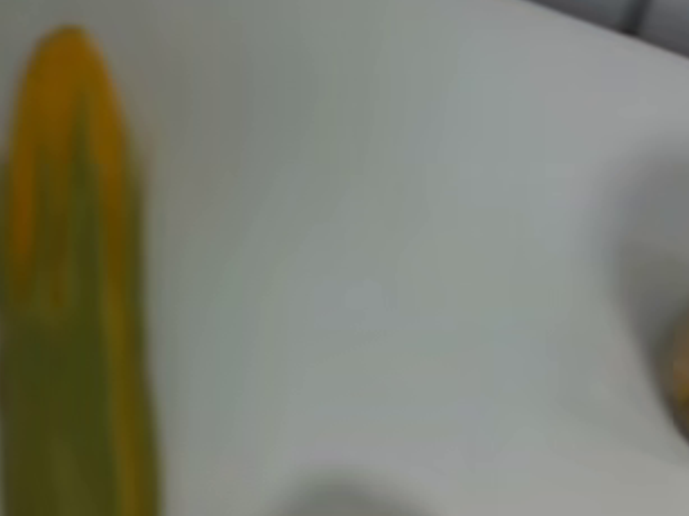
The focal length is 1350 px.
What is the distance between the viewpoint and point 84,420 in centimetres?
43.3

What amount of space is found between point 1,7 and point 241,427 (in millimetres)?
183

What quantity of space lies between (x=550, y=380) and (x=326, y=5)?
159 mm

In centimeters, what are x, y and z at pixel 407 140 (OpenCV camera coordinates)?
(2.2, -4.1, 47.5)

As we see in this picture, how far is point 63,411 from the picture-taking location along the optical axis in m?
0.434

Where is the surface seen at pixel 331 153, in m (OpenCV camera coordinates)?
(-0.005, -0.037, 0.475)

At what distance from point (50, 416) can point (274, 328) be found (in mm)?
79

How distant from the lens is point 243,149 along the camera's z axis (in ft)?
1.566

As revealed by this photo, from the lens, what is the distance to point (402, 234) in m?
0.464

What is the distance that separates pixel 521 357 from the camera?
17.64 inches

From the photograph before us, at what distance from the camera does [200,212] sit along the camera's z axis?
0.470m

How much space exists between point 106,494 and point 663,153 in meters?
0.220

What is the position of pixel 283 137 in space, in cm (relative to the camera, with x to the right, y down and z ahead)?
(-2.1, -4.3, 47.8)

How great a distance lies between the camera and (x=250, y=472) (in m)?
0.439

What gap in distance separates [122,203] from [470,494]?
0.155 m

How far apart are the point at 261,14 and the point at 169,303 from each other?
0.114 m

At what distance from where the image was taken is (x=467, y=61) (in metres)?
0.484

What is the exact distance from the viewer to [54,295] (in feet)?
1.475
